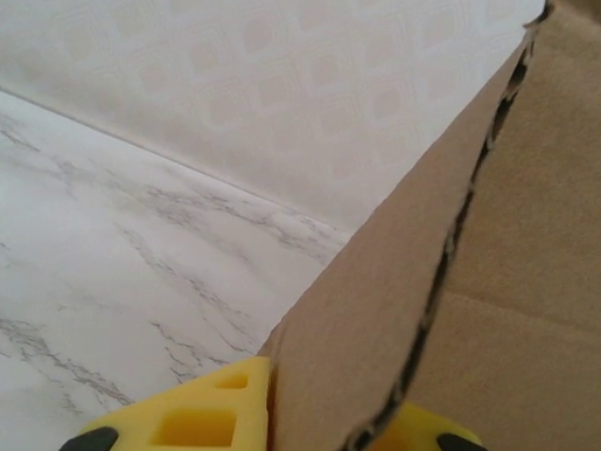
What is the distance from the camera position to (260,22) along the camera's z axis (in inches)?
14.46

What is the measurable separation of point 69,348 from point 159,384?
0.157ft

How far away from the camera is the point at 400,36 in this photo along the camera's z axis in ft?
1.24

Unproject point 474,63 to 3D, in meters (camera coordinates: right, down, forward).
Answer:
(0.145, -0.135, 0.395)

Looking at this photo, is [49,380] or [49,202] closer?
[49,380]

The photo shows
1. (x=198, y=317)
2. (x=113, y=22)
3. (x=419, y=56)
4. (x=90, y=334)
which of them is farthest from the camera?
(x=419, y=56)

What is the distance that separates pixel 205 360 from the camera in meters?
0.25

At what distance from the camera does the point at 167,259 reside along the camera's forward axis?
0.30m

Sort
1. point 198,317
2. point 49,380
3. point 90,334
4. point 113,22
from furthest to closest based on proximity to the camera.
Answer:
point 113,22
point 198,317
point 90,334
point 49,380

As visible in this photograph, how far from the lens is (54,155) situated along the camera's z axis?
324mm

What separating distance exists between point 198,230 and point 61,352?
0.15m

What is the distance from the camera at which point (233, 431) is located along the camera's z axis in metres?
0.06

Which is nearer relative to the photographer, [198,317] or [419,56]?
[198,317]

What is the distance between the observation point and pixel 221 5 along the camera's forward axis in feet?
1.17

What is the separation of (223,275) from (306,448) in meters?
0.27

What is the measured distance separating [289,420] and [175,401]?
19 mm

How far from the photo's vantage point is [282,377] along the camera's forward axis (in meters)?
0.08

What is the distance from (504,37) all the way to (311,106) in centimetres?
16.5

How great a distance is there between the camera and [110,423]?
63 millimetres

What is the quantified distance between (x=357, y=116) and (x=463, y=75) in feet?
0.31

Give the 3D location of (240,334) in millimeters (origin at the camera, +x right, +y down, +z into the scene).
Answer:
(-37, 68, 282)

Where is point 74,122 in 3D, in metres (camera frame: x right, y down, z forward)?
(-0.188, -0.085, 0.369)

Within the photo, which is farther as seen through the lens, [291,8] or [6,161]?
[291,8]
